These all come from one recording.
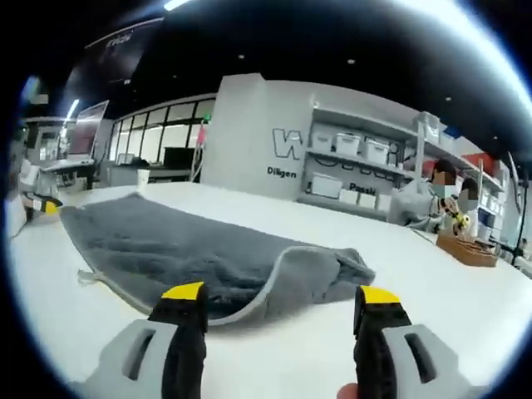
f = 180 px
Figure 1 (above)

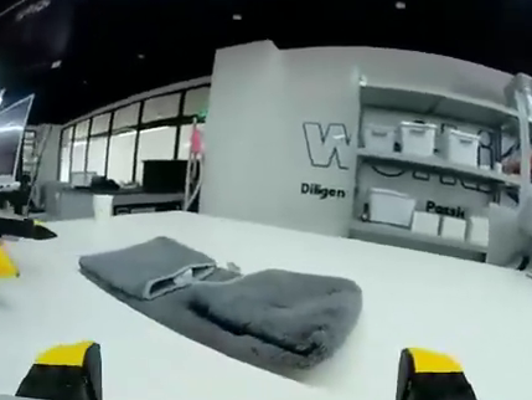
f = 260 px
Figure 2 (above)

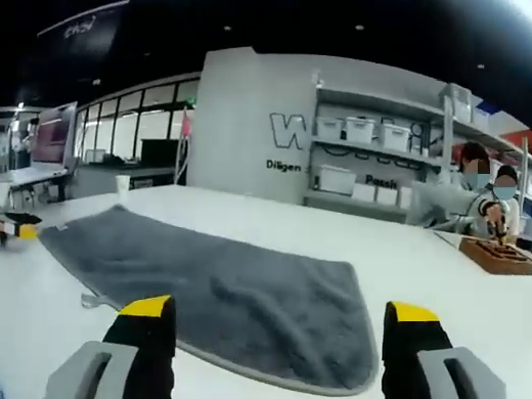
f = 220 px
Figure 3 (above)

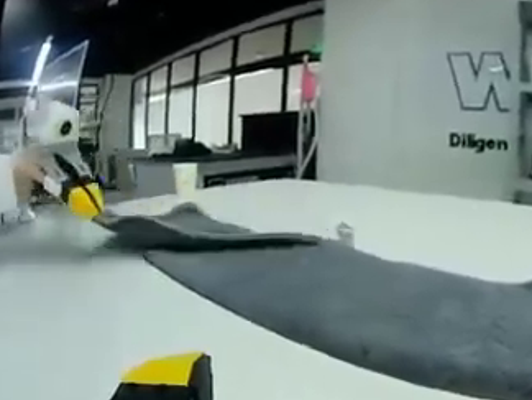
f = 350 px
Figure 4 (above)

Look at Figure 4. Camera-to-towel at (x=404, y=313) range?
approximately 0.26 meters
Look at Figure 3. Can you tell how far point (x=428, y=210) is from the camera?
approximately 1.06 meters
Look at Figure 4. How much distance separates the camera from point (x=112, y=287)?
approximately 0.36 meters
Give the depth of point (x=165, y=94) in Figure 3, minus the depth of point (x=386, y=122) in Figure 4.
1.07 meters
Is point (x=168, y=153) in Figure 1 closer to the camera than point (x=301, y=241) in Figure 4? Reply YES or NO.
NO
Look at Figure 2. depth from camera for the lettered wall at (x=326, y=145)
approximately 2.60 meters
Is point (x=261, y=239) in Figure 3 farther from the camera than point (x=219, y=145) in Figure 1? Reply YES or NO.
NO
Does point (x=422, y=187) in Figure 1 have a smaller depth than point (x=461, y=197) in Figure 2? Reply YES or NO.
YES
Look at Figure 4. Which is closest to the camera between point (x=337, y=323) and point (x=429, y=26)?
point (x=337, y=323)
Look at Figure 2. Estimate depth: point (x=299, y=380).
approximately 0.17 meters
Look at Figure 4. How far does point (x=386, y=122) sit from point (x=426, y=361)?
approximately 2.69 meters
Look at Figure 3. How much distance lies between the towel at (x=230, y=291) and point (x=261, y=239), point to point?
approximately 0.27 meters
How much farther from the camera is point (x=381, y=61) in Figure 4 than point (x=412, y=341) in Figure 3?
2.51 meters
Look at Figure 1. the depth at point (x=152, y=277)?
approximately 0.17 meters
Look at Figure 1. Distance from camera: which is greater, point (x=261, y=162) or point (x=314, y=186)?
point (x=261, y=162)
